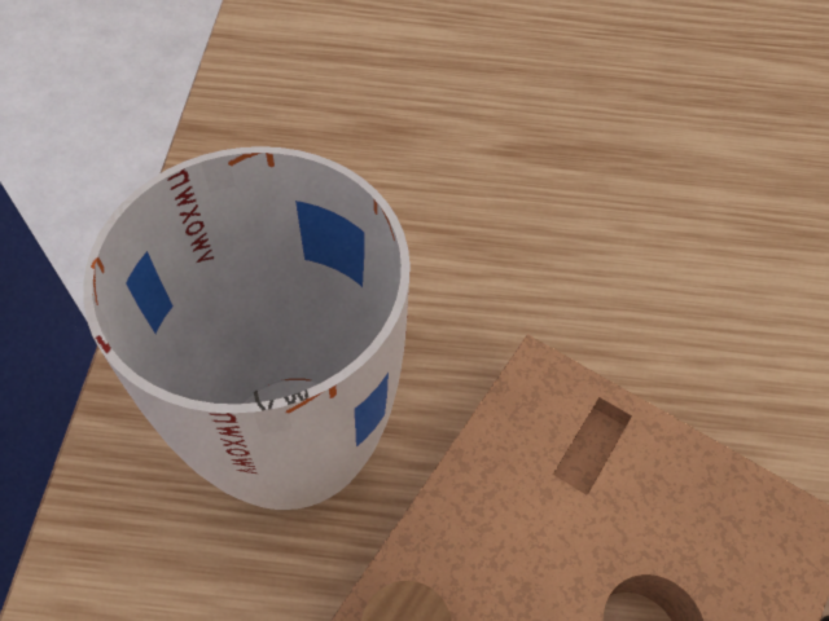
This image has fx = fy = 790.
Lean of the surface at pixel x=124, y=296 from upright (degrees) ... 1
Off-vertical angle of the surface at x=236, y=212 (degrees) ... 1
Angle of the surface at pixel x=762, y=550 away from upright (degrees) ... 90
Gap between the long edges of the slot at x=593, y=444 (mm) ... 14
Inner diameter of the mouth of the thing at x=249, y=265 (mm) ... 78
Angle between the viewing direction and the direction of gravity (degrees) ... 32
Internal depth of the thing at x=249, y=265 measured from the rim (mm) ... 115
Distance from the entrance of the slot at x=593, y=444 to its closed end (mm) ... 10
